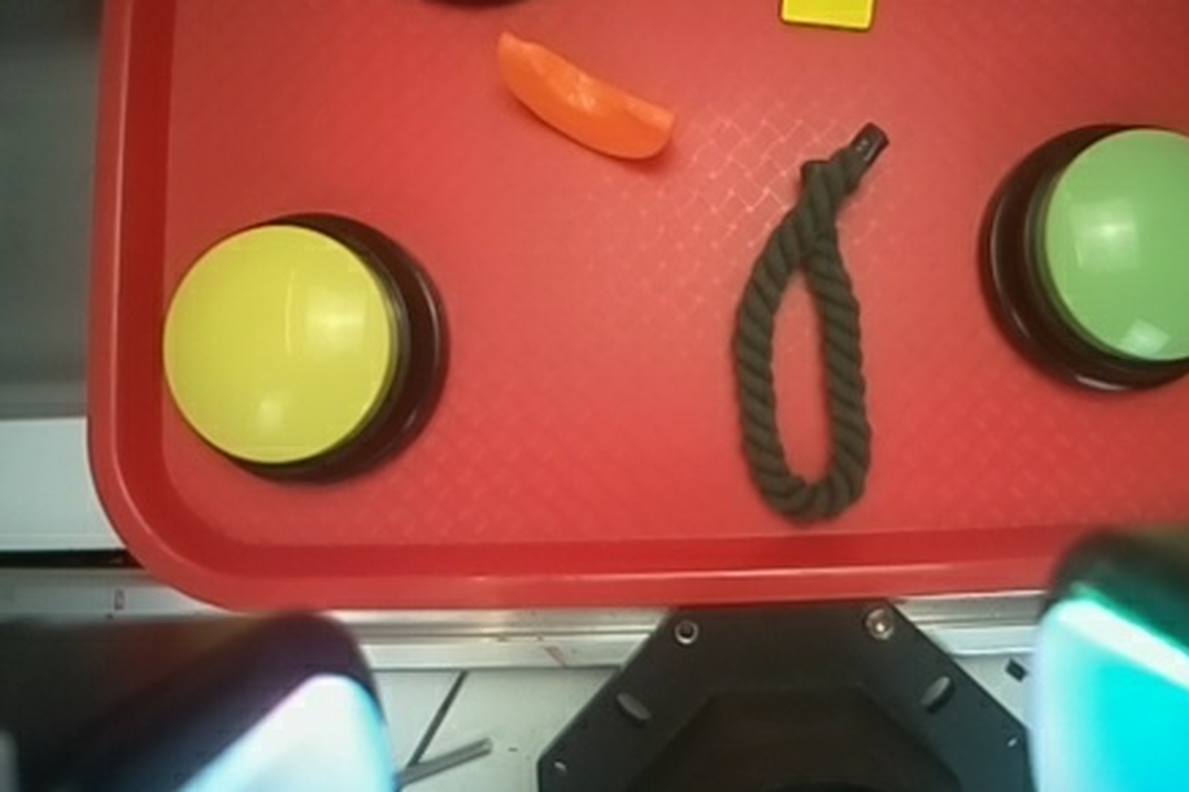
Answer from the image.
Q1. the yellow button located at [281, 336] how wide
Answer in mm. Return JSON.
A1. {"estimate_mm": 71}

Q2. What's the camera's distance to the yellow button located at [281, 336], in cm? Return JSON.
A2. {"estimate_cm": 26.2}

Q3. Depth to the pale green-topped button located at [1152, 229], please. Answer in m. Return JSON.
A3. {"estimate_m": 0.269}

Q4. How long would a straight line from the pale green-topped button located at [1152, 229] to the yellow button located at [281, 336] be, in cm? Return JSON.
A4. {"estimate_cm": 26.3}

